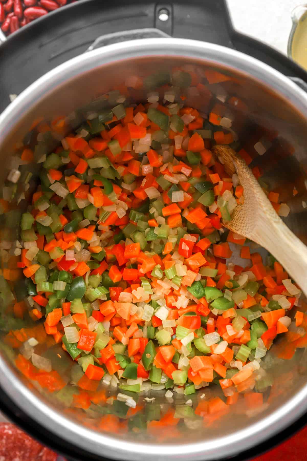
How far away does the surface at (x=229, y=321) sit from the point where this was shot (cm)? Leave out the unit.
42.4

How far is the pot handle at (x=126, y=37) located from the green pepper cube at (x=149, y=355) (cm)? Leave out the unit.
22.8

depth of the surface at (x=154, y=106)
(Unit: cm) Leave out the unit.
40.1

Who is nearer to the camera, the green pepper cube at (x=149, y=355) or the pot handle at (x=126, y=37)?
pot handle

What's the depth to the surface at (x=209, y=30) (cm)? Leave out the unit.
34.8

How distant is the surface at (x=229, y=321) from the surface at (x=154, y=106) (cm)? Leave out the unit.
17.6

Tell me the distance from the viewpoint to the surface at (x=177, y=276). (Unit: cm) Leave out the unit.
42.6

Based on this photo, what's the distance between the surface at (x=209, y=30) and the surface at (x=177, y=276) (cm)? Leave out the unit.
18.4

